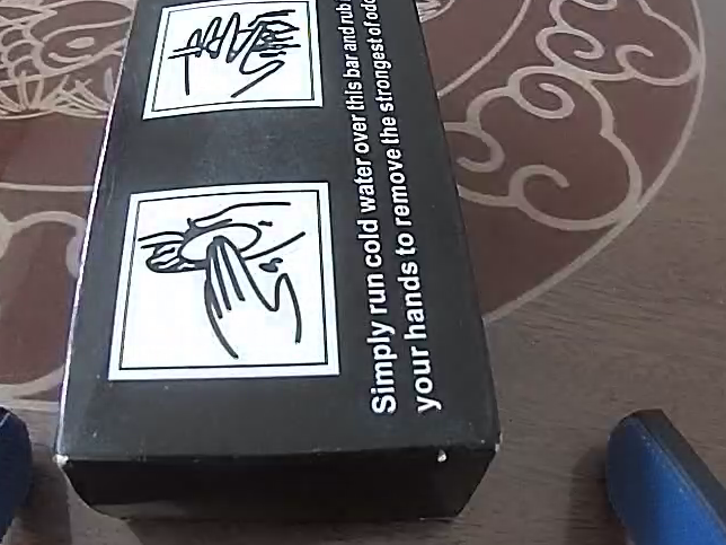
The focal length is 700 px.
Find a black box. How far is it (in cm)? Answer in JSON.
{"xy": [285, 351], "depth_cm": 8.7}
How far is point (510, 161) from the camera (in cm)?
14.9
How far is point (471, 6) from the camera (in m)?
0.182
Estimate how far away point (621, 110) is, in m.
0.159
